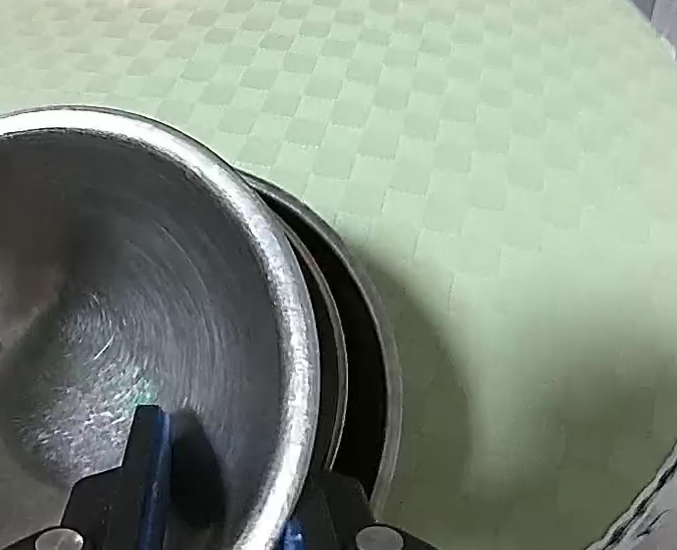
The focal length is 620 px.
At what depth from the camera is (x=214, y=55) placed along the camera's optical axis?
0.954 feet

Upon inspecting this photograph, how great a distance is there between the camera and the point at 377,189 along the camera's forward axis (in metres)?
0.240

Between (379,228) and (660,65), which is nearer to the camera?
(379,228)

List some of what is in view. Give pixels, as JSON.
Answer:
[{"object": "darker metal bowl", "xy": [366, 349]}]

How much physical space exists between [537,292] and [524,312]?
1.0 centimetres

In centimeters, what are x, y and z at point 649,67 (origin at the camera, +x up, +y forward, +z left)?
(10.7, 29.2, -17.4)

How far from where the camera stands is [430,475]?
0.179 meters

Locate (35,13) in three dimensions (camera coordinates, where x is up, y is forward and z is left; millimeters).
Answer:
(164, 324, 181)

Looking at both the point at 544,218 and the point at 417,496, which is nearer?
the point at 417,496

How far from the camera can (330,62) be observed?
0.940ft

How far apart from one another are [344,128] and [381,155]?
22mm

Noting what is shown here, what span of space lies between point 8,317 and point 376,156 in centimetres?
15.9

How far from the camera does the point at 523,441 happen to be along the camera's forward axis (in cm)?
18.6

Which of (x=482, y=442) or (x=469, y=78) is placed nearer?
(x=482, y=442)

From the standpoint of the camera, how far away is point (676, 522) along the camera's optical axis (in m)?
0.981

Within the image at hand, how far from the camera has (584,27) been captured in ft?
1.019

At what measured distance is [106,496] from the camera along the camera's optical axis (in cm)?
8.7

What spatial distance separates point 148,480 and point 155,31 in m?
0.278
